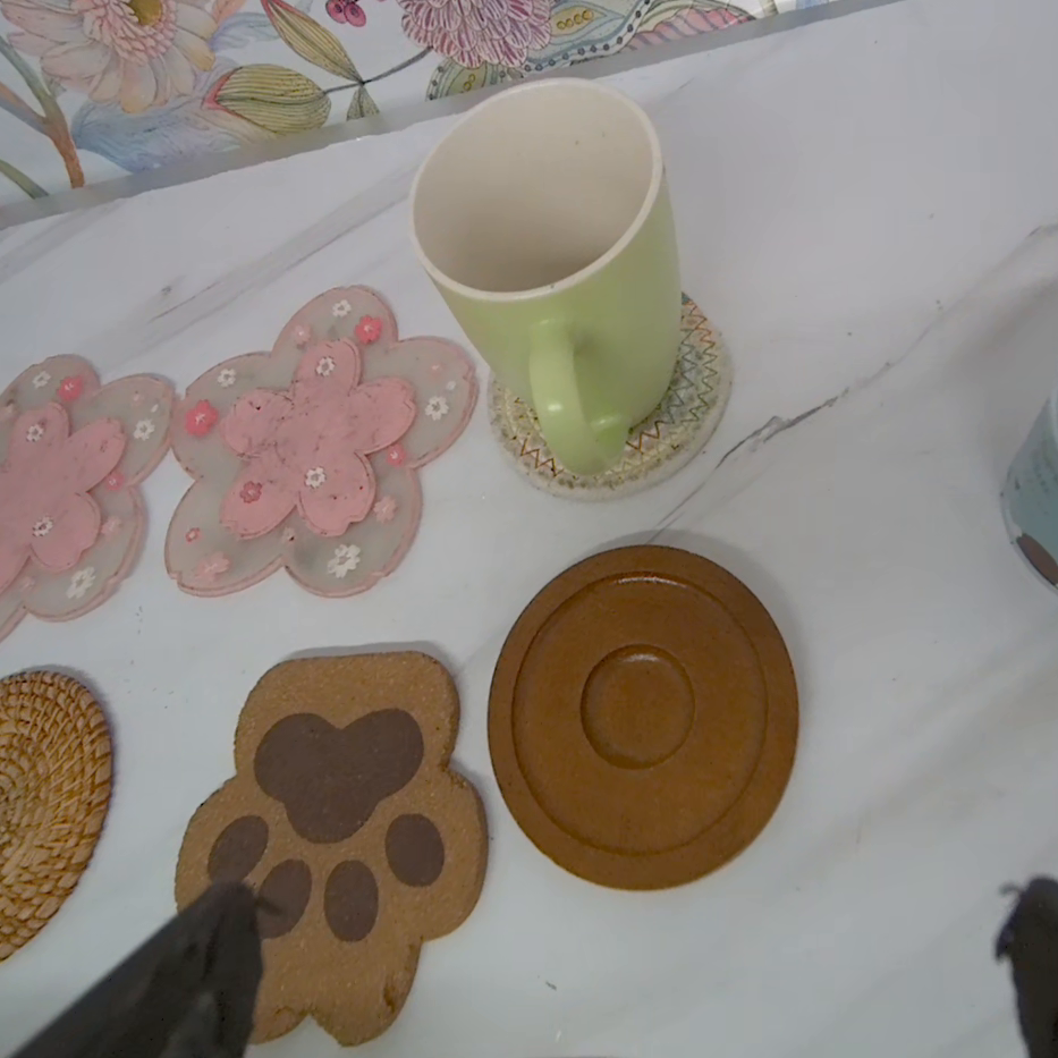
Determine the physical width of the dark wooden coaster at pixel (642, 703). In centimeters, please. 10.8
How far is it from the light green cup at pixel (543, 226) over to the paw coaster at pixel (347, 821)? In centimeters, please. 21.3
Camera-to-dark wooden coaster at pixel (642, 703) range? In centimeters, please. 26.7
